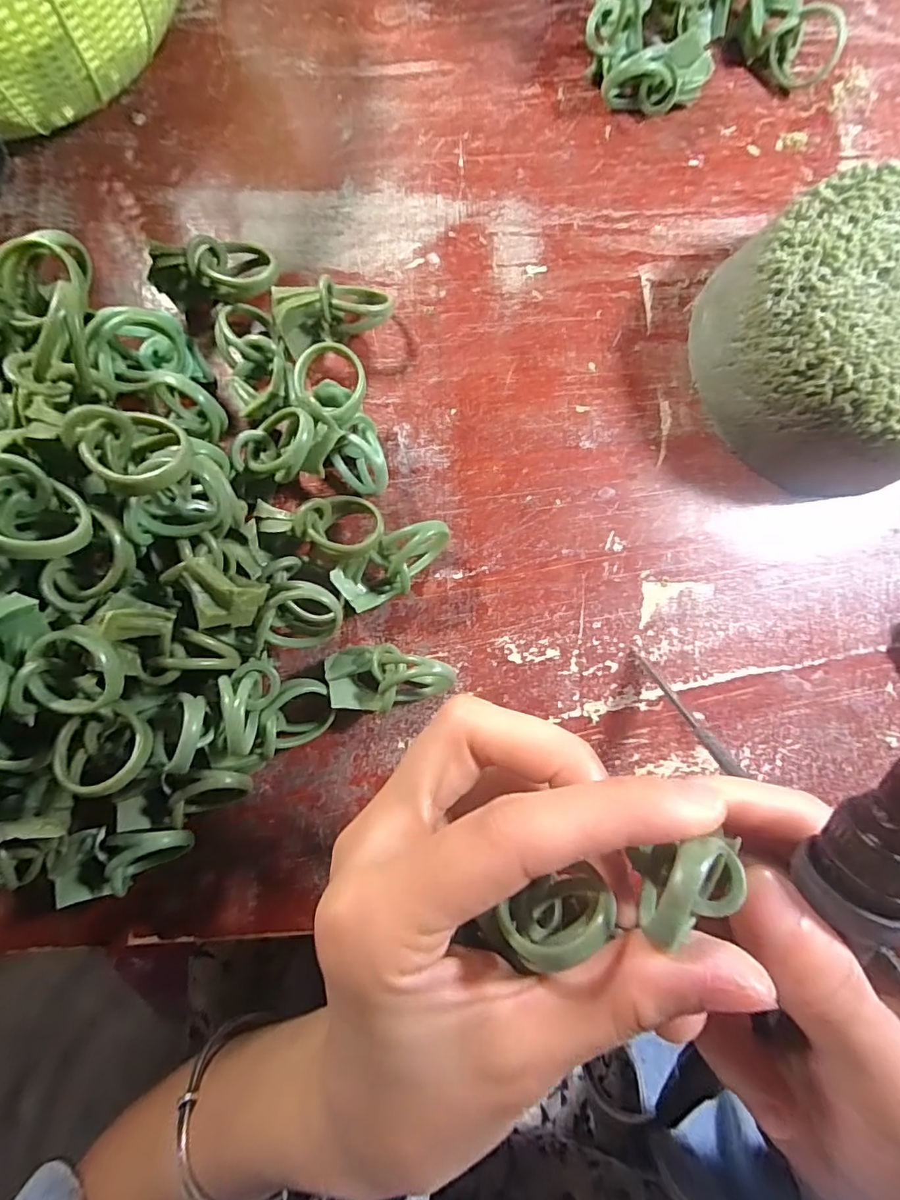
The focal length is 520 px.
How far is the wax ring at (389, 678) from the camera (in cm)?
18.6
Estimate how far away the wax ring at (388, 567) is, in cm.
18.9
